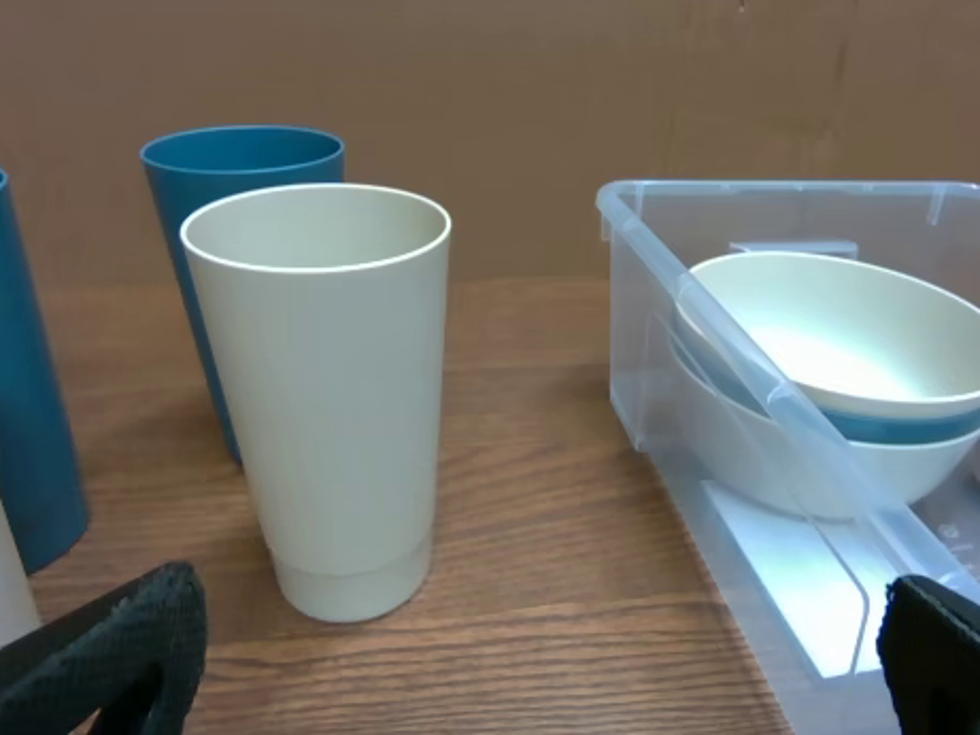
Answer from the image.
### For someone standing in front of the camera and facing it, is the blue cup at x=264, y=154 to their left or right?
right

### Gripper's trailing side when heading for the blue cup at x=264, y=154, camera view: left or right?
right

